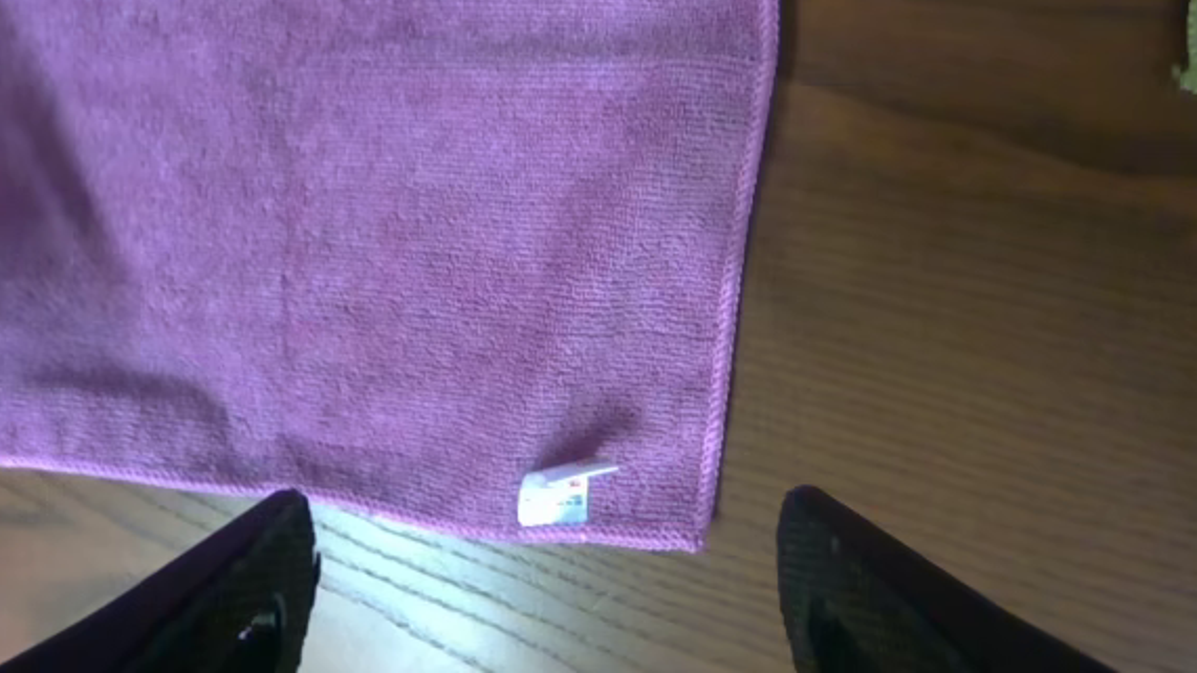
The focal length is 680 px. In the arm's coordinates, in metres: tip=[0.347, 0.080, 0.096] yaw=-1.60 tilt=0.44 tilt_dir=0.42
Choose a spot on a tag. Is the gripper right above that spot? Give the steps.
Tag: pixel (554, 487)
Spot straight below the gripper: (609, 401)
Gap right in the picture ≈ -0.016 m
Gap up in the picture ≈ -0.026 m
Picture right, in the arm's axes = (cos(yaw), sin(yaw)) = (cos(-1.60), sin(-1.60)) = (-0.029, -1.000)
Picture up, in the arm's axes = (-sin(yaw), cos(yaw)) = (1.000, -0.029)
Move = gap right × picture right + gap up × picture up = -0.016 × (-0.029, -1.000) + (-0.026) × (1.000, -0.029) = (-0.026, 0.017) m
Target = tip + move = (0.347, 0.080) + (-0.026, 0.017) = (0.321, 0.097) m
Length of the move = √((-0.026)² + 0.017²) = 0.031 m
Lined up (within 0.02 m)? 0.031 ≥ 0.02, so no
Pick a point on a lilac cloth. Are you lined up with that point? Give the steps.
Lilac cloth: pixel (321, 202)
Spot straight below the gripper: (609, 401)
Gap right in the picture ≈ -0.091 m
Gap up in the picture ≈ 0.057 m
Picture right, in the arm's axes = (cos(yaw), sin(yaw)) = (cos(-1.60), sin(-1.60)) = (-0.029, -1.000)
Picture up, in the arm's axes = (-sin(yaw), cos(yaw)) = (1.000, -0.029)
Move = gap right × picture right + gap up × picture up = -0.091 × (-0.029, -1.000) + 0.057 × (1.000, -0.029) = (0.060, 0.089) m
Target = tip + move = (0.347, 0.080) + (0.060, 0.089) = (0.407, 0.169) m
Length of the move = √(0.060² + 0.089²) = 0.107 m
Lined up (within 0.02 m)? 0.107 ≥ 0.02, so no
